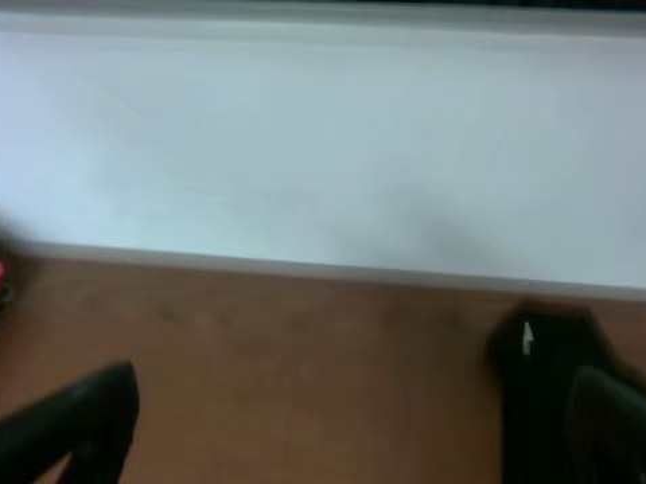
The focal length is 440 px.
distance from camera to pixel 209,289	693 mm
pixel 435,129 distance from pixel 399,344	296 mm
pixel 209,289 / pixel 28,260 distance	323 mm
